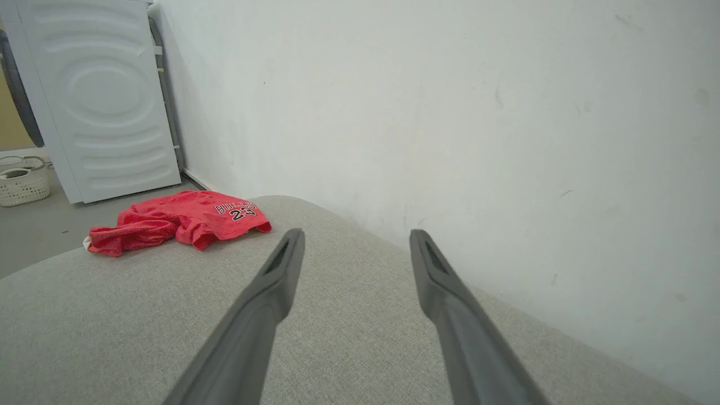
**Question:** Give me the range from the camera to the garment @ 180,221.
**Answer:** 0.408m.

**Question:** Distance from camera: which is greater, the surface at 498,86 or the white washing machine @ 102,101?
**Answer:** The white washing machine @ 102,101.

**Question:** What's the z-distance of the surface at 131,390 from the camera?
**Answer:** 0.206m.

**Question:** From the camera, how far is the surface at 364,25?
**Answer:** 0.496m.

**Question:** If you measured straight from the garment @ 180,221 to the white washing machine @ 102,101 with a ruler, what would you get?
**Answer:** 1.159m.

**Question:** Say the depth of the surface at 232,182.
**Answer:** 1.132m.

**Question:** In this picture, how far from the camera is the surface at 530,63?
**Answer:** 0.341m.

